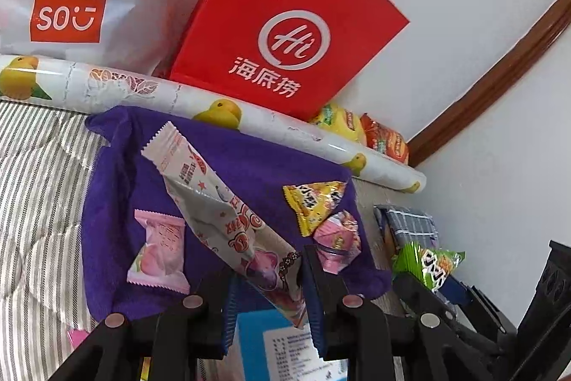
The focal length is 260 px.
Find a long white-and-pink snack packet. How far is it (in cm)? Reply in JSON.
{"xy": [215, 213], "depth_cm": 9.0}
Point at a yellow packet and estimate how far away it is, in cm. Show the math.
Location: (314, 202)
Endpoints: (314, 183), (318, 224)
Span in pixels = √((318 - 314)² + (224 - 183)²) = 41 px
True span ≈ 5.5 cm
Distance from the camera = focal length · true span / span in pixels = 260 · 5.5 / 41 = 34.9 cm
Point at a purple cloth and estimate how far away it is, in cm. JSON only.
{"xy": [255, 167], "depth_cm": 33.8}
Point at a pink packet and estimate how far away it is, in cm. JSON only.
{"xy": [159, 263], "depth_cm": 19.1}
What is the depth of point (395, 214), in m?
0.445
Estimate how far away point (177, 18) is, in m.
0.258
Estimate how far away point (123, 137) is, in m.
0.218
